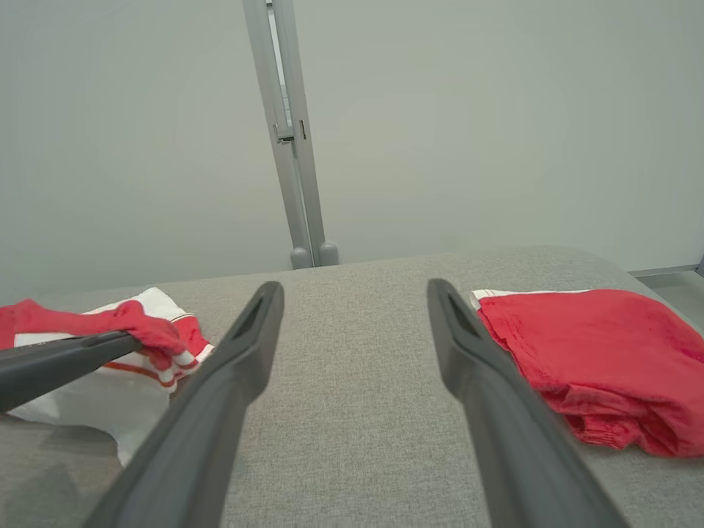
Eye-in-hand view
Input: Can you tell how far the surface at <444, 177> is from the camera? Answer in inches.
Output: The depth is 27.7 in.
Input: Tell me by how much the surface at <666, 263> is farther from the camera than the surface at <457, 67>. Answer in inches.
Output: Just about 8.3 in.
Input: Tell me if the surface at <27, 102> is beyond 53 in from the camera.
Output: No.
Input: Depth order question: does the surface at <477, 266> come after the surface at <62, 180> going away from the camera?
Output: No.
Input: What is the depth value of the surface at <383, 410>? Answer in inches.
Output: The camera is 10.6 in from the surface at <383, 410>.
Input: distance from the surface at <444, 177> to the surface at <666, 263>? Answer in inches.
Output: approx 22.5 in
